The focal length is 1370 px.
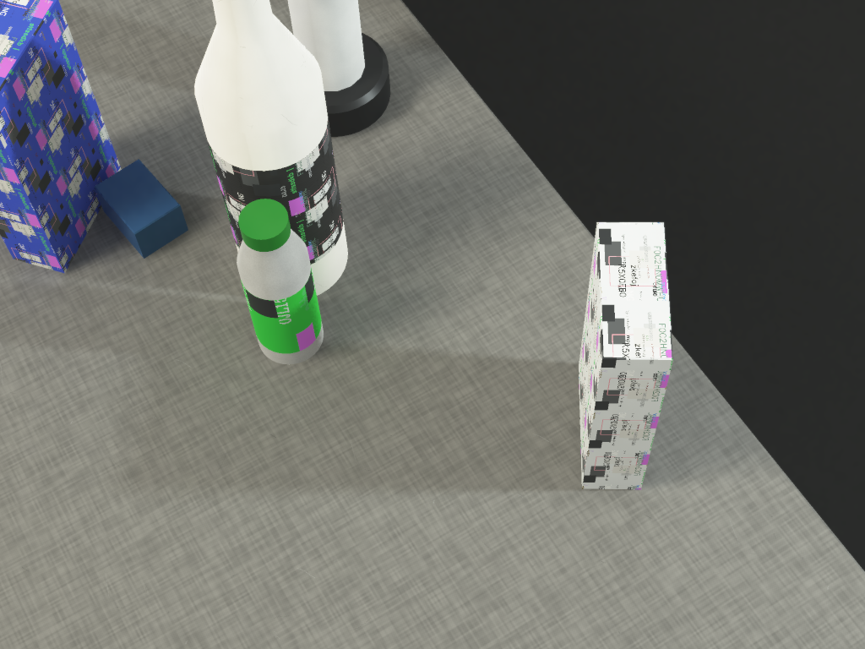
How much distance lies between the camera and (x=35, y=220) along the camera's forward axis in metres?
0.92

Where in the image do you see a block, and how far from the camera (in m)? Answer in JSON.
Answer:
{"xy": [141, 208], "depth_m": 0.961}

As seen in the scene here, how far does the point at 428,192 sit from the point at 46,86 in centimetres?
27.9

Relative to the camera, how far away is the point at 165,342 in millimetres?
942

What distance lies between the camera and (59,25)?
0.88 meters

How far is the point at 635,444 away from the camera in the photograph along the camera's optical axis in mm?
818

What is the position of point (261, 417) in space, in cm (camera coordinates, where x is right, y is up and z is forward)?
(-11.4, -6.1, 91.1)

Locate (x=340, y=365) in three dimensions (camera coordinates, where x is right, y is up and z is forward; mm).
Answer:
(-63, -28, 929)

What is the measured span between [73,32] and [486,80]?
40.38 inches

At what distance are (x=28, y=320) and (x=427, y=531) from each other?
32.1 cm

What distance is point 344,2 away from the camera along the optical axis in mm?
937

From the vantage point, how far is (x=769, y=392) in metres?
1.76

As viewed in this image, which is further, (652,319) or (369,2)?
(369,2)

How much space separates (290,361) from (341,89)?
21.5 centimetres

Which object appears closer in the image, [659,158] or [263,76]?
[263,76]

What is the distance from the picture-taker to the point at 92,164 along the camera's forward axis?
970 mm

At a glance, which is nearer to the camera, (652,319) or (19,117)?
(652,319)

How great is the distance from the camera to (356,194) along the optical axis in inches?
39.41
